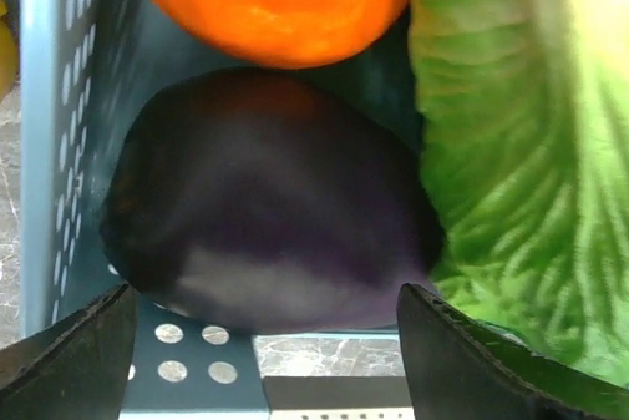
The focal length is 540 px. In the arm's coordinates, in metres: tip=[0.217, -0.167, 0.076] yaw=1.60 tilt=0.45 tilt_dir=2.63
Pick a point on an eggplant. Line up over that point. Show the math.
Eggplant: at (269, 227)
Spot straight below the gripper: (265, 299)
Error right in the image ≈ 0.001 m
Error up in the image ≈ 0.025 m
Image right, in the arm's axes = (cos(yaw), sin(yaw)) = (cos(1.60), sin(1.60)) = (-0.029, 1.000)
Image up, in the arm's axes = (-sin(yaw), cos(yaw)) = (-1.000, -0.029)
Move = error right × image right + error up × image up = 0.001 × (-0.029, 1.000) + 0.025 × (-1.000, -0.029) = (-0.025, 0.000) m
New position = tip + move = (0.217, -0.167) + (-0.025, 0.000) = (0.192, -0.167) m
Distance to move = √((-0.025)² + 0.000²) = 0.025 m
Already lined up (within 0.02 m)? 0.025 ≥ 0.02, so no
